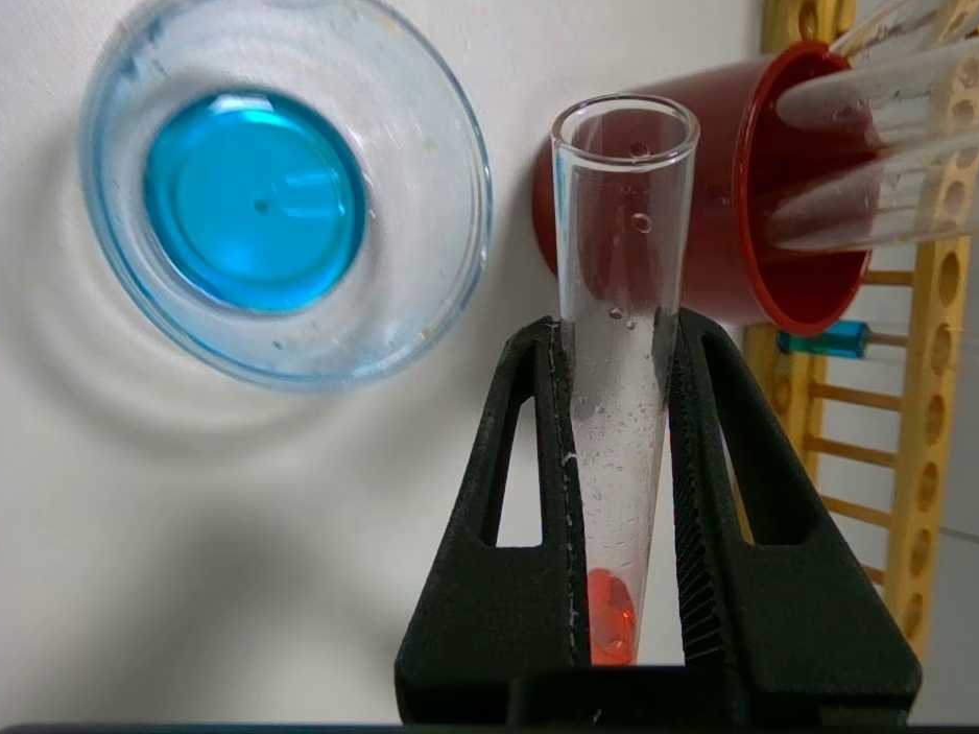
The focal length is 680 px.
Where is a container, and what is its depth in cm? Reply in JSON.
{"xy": [284, 180], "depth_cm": 17.8}
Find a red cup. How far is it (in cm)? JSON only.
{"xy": [723, 234], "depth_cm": 17.5}
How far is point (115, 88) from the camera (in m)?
0.15
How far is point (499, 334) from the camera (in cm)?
23.4
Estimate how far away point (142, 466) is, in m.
0.16
